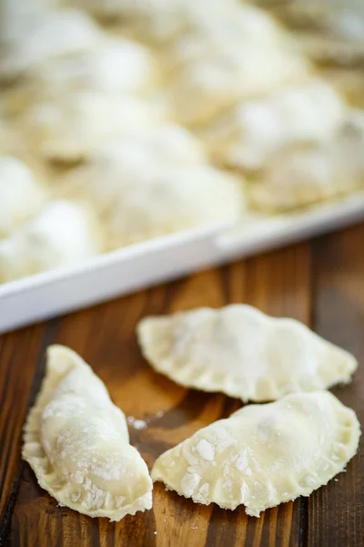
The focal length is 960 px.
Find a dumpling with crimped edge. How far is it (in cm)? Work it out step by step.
Location: (241, 352)
Edges: (139, 339), (356, 366)
Apparent size = √((356 - 139)² + (366 - 339)²) = 219 px
Physical size ≈ 7.8 cm
Distance = focal length × physical size / apparent size = 960 × 7.8 / 219 = 34.2 cm
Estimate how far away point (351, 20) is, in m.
0.447
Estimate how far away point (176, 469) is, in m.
0.304
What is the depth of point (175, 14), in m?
0.440
